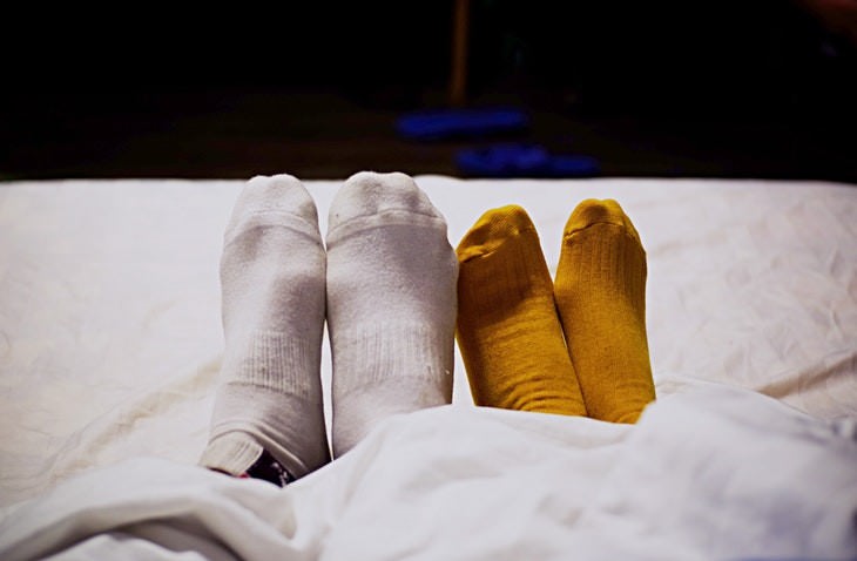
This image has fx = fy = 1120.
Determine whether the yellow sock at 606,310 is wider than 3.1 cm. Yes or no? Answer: Yes
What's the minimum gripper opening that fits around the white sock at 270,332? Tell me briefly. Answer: Probably around 8.0 cm.
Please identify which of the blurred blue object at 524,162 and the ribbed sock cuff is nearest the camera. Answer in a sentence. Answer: That's the ribbed sock cuff.
